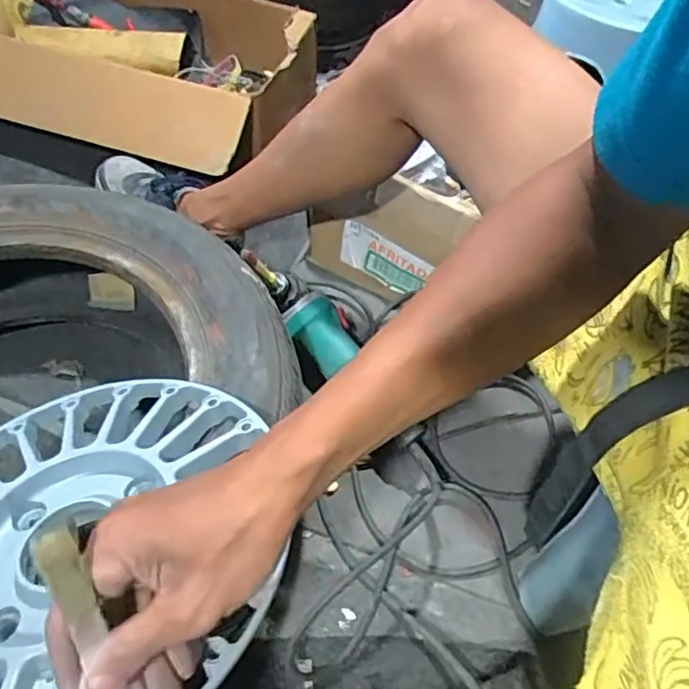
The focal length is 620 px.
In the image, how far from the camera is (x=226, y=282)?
23.99 inches

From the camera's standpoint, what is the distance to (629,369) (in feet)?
1.308

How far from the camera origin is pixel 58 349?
0.745 metres

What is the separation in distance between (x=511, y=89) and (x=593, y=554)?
386 mm

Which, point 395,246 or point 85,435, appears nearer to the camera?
point 85,435

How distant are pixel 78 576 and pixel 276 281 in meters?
0.477

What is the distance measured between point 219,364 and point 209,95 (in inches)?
19.08

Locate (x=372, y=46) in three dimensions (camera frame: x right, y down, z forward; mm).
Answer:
(25, -271, 549)

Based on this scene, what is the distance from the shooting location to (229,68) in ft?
3.594

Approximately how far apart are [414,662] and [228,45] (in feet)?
3.433

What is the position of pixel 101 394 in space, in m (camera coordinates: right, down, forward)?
(-0.217, 0.044, 0.552)

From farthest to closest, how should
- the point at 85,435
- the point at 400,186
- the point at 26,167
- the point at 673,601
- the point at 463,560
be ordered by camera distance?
1. the point at 26,167
2. the point at 400,186
3. the point at 463,560
4. the point at 85,435
5. the point at 673,601

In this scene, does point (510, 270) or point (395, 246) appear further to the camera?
point (395, 246)

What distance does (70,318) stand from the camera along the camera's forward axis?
2.483 feet

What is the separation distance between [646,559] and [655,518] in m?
0.022

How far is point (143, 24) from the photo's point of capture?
1093mm

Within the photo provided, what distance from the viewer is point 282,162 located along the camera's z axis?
655 mm

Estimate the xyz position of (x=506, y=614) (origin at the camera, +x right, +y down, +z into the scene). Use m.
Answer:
(0.162, 0.268, 0.625)

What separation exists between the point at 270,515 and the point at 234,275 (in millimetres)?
364

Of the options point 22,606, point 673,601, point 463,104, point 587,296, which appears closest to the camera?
point 673,601

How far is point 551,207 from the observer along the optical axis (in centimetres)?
32.9

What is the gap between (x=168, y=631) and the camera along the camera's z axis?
29.0 cm

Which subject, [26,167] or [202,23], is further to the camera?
[202,23]
